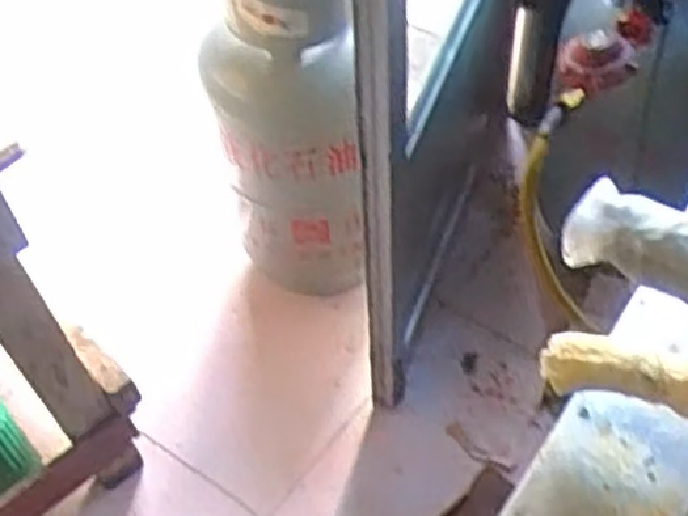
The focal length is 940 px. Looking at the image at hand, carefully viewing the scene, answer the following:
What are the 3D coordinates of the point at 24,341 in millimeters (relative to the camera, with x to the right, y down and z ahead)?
(-399, 104, 1169)

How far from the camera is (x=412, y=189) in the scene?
1745 millimetres

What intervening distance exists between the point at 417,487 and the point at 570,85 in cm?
69.0

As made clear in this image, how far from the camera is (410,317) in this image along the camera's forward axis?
1.72m

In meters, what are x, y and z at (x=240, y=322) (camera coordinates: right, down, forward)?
(-0.194, 0.122, 1.767)

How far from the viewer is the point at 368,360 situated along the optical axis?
5.320ft

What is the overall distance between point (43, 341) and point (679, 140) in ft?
3.43

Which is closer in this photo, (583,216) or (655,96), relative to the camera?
(583,216)

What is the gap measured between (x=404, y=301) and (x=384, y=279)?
0.15 m

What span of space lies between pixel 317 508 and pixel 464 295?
47.3cm

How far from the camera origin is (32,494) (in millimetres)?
1394

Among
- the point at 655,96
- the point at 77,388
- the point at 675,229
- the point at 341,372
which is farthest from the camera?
the point at 341,372

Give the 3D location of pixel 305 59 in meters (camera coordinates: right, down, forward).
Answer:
(-0.054, -0.281, 1.357)

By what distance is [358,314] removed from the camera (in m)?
1.70

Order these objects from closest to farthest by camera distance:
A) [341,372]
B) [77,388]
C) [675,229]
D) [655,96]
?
[675,229]
[77,388]
[655,96]
[341,372]

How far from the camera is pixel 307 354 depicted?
1.67 m

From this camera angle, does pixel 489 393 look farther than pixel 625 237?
Yes

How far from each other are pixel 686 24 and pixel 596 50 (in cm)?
29.0

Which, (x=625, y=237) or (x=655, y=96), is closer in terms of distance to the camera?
(x=625, y=237)

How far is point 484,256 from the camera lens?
5.609 feet

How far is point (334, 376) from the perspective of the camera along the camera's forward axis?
1634 millimetres

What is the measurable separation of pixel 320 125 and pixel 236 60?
0.536ft

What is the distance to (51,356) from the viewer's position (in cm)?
120.5
